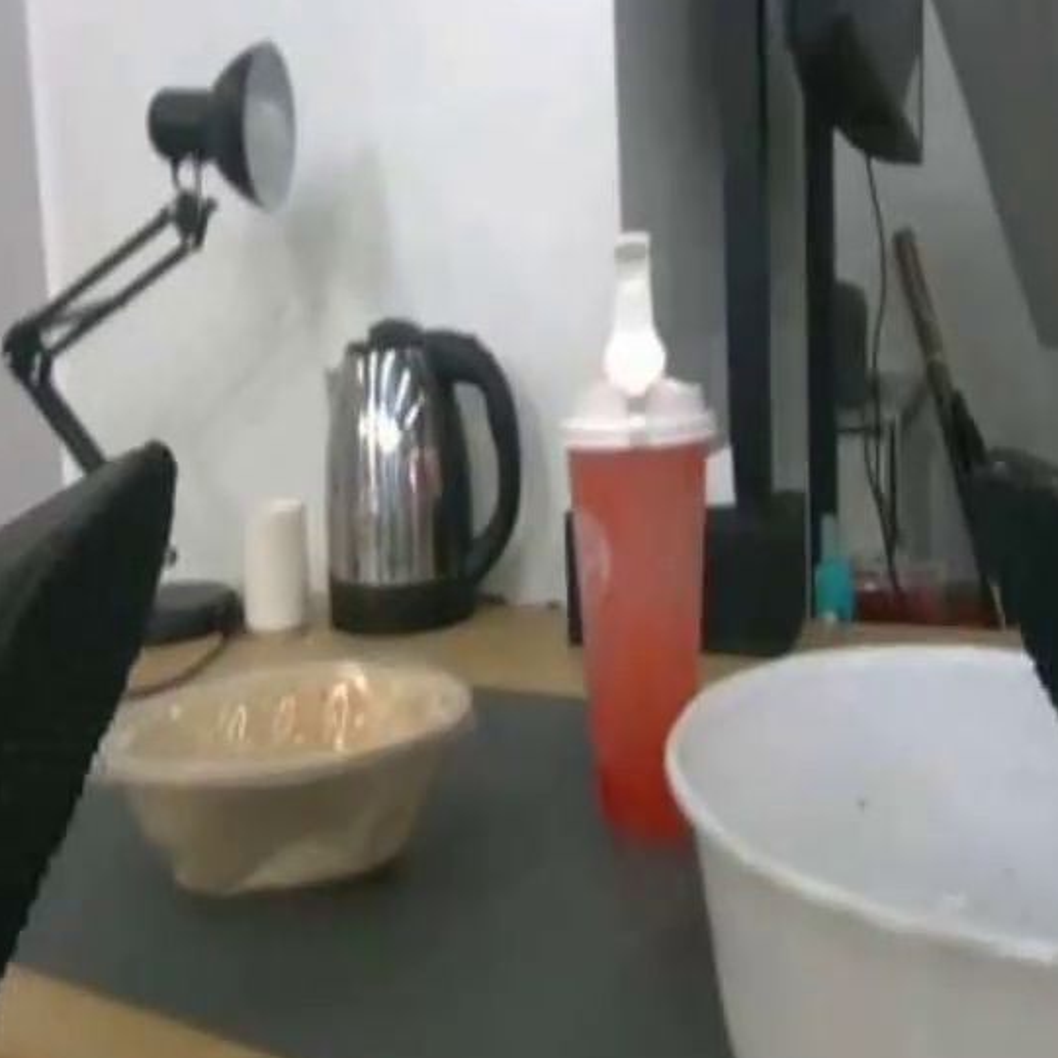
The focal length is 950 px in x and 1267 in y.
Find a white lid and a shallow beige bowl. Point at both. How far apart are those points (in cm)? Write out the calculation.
White lid: pixel (636, 405), depth: about 49.2 cm
Shallow beige bowl: pixel (284, 777), depth: about 45.5 cm
Offset across the image: about 22.1 cm
Depth offset = 49.2 - 45.5 = 3.7 cm
Straight-line distance = sqrt(offset across the image^2 + depth offset^2) = sqrt(22.1^2 + 3.7^2) = 22.4 cm
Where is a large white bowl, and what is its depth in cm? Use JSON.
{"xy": [941, 963], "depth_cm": 25.5}
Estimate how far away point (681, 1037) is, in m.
0.381
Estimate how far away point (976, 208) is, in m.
2.988
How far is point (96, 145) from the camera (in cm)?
126.2
